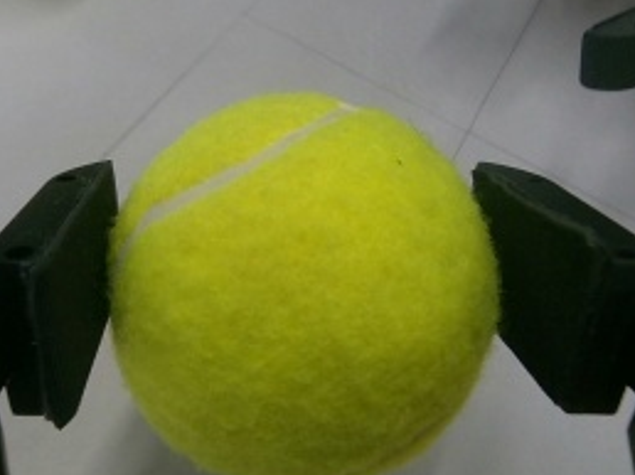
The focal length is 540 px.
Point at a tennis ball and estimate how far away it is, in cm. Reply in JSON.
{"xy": [303, 269], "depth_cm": 7.3}
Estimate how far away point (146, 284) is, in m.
0.082
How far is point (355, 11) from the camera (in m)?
0.209
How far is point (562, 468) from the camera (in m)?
0.136
